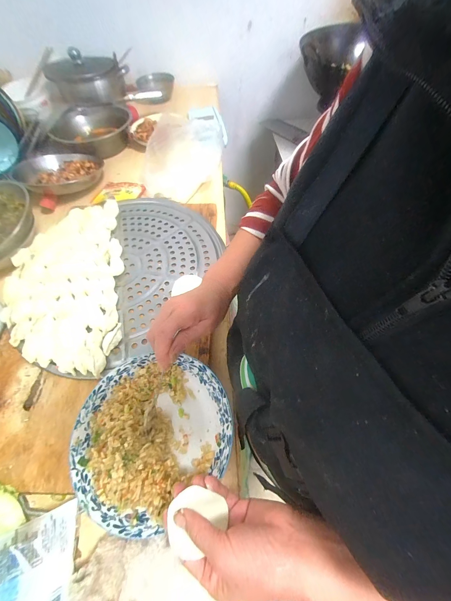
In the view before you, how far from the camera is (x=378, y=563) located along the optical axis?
145mm

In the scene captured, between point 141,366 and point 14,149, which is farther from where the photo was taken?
point 14,149

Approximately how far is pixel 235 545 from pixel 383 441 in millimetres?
159

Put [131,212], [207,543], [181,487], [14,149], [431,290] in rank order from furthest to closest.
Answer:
[14,149] > [131,212] > [181,487] > [207,543] > [431,290]

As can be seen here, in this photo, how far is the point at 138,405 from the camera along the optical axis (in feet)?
1.096

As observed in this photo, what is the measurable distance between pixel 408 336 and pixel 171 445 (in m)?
0.314

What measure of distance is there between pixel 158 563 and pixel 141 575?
18 millimetres

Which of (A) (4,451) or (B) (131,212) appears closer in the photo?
(A) (4,451)

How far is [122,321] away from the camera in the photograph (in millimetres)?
432

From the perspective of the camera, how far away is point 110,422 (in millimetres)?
307

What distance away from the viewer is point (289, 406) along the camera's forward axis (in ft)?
0.577

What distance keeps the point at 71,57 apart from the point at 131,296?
1.140m

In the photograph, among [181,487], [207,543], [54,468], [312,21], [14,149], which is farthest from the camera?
[312,21]

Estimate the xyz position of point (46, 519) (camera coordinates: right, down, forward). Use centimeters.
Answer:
(-20.8, 25.4, 27.6)

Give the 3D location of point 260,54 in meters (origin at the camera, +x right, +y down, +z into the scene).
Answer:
(0.142, -0.984, 0.952)

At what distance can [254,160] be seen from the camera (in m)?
1.339

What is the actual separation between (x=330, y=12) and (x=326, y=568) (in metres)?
1.463

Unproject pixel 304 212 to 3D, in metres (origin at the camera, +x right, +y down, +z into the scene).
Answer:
(0.061, -0.067, 0.182)

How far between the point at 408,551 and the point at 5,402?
50.1 centimetres

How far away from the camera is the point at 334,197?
164 millimetres

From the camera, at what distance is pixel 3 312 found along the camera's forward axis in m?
0.421

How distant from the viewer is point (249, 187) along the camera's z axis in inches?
59.44

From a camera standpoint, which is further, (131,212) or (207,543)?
(131,212)
